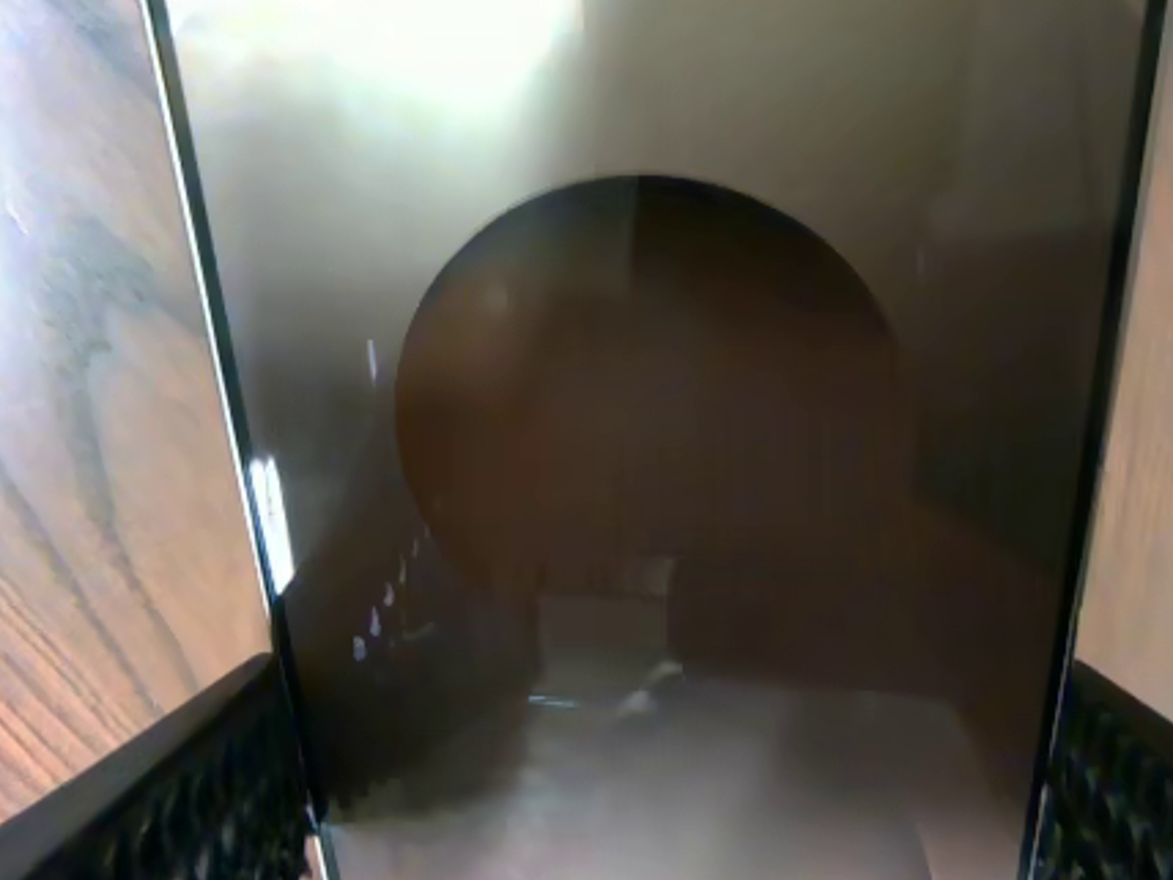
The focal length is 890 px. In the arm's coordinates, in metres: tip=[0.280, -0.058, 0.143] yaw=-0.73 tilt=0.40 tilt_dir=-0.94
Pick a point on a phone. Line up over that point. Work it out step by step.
Phone: at (659, 396)
Going straight down, the gripper lands at: (680, 711)
Offset right in the picture ≈ 0.001 m
Offset up in the picture ≈ 0.035 m
Picture right, in the arm's axes = (cos(yaw), sin(yaw)) = (cos(-0.73), sin(-0.73)) = (0.745, -0.667)
Picture up, in the arm's axes = (-sin(yaw), cos(yaw)) = (0.667, 0.745)
Move = offset right × picture right + offset up × picture up = 0.001 × (0.745, -0.667) + 0.035 × (0.667, 0.745) = (0.024, 0.025) m
New position = tip + move = (0.280, -0.058) + (0.024, 0.025) = (0.304, -0.033) m
Length of the move = √(0.024² + 0.025²) = 0.035 m
Lined up already (within 0.02 m)? 0.035 ≥ 0.02, so no
